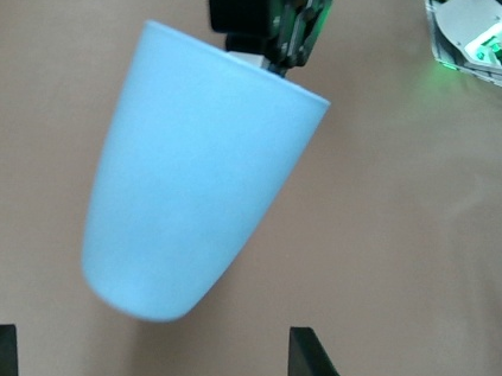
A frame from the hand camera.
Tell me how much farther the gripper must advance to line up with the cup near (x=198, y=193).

Still 6.2 cm.

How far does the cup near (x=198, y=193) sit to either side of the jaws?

1.7 cm to the right.

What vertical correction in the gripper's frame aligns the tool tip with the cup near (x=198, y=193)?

Go 4.1 cm up.

